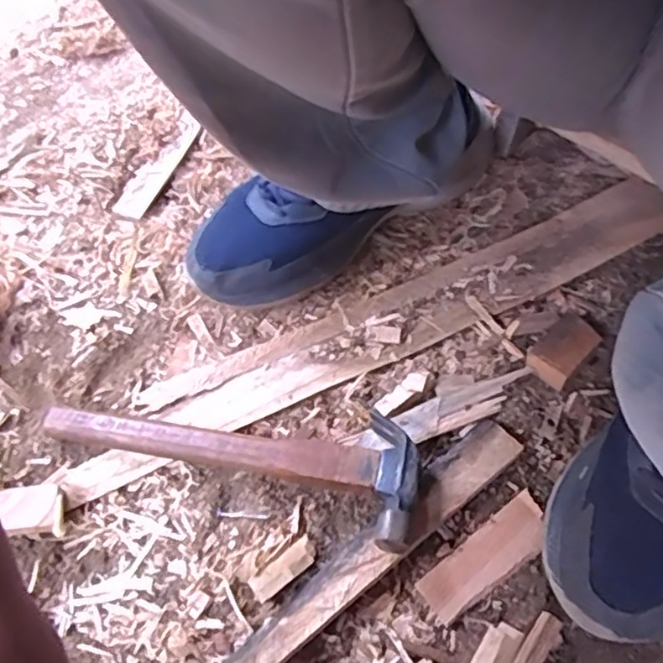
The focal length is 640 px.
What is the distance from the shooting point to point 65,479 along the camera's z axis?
1.534 ft

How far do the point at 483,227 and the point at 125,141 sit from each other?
345mm

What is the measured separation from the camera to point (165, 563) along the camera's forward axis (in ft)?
1.45

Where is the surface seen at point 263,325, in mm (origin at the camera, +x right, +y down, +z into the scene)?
(-55, -5, 525)

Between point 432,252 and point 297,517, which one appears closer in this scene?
point 297,517

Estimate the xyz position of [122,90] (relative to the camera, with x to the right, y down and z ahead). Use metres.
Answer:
(-0.218, -0.251, 0.670)

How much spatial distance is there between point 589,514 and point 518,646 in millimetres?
94

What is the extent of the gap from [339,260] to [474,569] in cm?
25.9

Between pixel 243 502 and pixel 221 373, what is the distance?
0.10m

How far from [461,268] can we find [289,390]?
0.18 meters

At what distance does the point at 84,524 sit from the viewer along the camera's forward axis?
17.97 inches

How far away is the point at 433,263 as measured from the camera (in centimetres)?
55.1

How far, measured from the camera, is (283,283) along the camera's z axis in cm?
51.8

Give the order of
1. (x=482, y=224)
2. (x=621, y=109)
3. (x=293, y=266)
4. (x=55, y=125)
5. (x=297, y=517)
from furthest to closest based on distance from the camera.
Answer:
(x=55, y=125), (x=482, y=224), (x=293, y=266), (x=297, y=517), (x=621, y=109)

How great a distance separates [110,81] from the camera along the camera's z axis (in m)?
0.68

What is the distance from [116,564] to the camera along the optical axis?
1.463 feet

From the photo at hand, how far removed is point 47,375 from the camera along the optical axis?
0.52 metres

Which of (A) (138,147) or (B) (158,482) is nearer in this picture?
(B) (158,482)

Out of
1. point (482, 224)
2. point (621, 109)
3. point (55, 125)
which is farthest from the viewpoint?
point (55, 125)

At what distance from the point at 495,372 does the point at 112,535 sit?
30.5 cm

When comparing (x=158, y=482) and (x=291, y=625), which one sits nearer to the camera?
(x=291, y=625)

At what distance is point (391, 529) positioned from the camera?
40.6cm

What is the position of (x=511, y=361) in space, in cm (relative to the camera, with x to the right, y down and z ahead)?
(14.0, 2.3, 50.0)
